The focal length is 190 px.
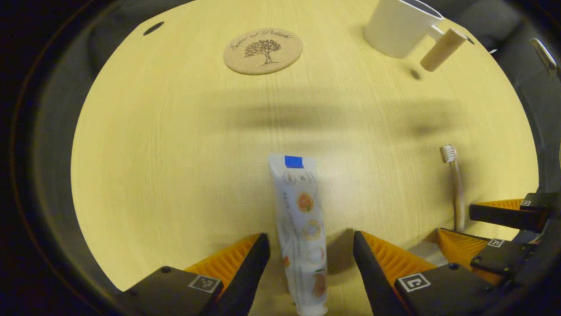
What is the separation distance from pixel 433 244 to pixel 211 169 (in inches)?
9.72

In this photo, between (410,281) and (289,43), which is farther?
(289,43)

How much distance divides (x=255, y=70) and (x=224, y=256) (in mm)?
195

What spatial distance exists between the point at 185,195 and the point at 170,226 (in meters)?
0.04

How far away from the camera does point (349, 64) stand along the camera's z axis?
0.18 meters

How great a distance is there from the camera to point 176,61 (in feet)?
0.65

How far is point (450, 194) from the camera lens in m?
0.14

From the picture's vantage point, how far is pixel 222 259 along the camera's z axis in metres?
0.10

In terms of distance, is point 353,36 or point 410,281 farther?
point 353,36

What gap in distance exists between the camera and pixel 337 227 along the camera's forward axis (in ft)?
0.47

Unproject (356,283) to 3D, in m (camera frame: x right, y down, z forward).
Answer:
(0.068, 0.143, 0.131)

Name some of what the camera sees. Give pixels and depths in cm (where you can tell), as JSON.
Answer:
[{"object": "cup", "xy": [402, 23]}, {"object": "desk", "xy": [172, 147], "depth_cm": 16.8}, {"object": "toothbrush", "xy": [455, 181], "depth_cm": 13.6}, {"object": "coaster", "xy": [263, 51], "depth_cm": 18.3}, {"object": "toothpaste", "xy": [302, 234]}]

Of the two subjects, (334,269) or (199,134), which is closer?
(334,269)

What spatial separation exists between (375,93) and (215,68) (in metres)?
0.18

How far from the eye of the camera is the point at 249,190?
0.15m

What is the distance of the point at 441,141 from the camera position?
150mm

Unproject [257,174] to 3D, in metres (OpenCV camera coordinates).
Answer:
(-0.020, 0.016, 0.156)

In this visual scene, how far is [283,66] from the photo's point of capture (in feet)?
0.58
